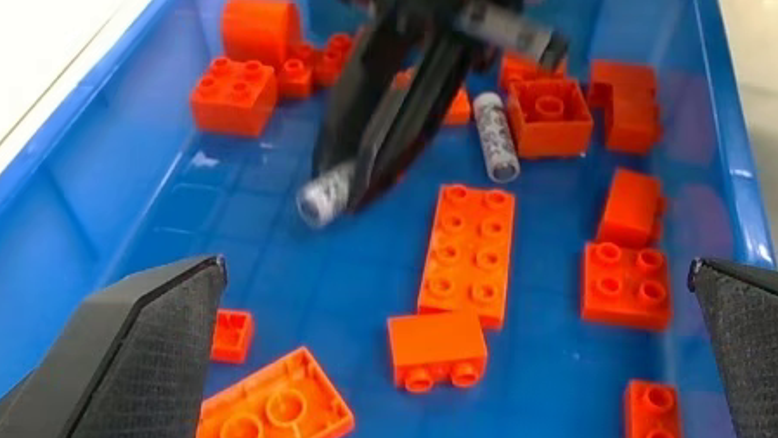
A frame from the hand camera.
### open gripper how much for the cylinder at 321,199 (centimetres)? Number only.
2.1

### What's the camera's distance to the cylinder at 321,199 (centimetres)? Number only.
25.1

